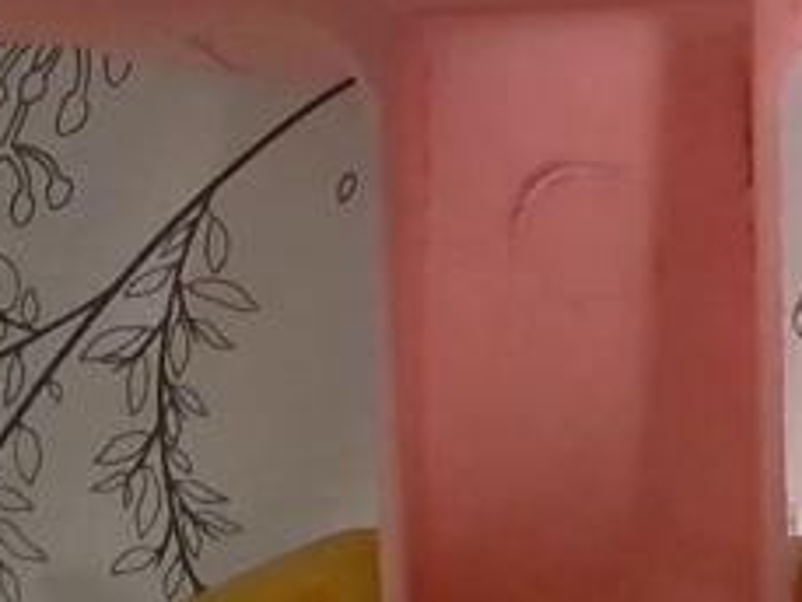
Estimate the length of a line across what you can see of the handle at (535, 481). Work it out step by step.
Physical size ≈ 2.4 cm
Endpoints: (385, 485), (781, 477)
Size in the image = √((781 − 385)² + (485 − 477)²) = 396 px
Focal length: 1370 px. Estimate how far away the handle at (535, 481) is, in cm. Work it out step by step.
Depth = focal length × physical size ÷ size in the image = 1370 × 2.4 ÷ 396 = 8.3 cm
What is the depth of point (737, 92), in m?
0.088
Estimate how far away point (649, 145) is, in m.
0.088
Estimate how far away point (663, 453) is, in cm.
8.4
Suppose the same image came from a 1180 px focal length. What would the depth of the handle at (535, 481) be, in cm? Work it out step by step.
Depth = focal length × physical size ÷ size in the image = 1180 × 2.4 ÷ 396 = 7.2 cm
